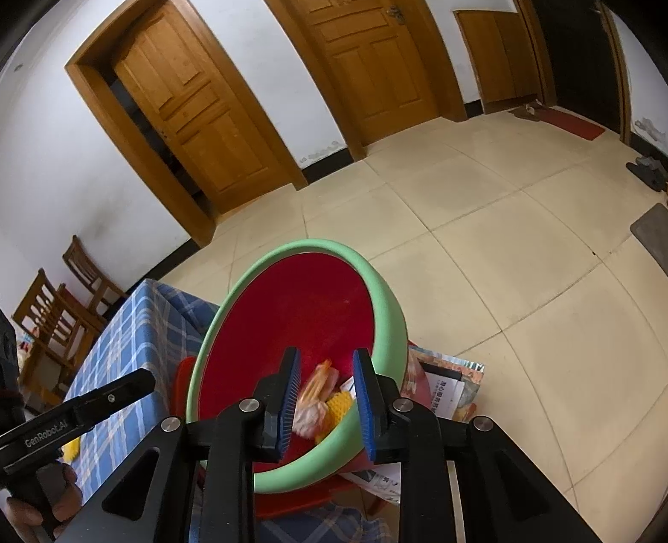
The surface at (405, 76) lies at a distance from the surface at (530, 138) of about 1004 millimeters.
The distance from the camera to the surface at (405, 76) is 1531 millimeters.
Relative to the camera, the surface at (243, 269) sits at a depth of 1387 millimeters.
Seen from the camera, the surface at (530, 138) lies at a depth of 1137 millimeters.
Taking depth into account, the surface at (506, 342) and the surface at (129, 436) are 795 millimeters apart.
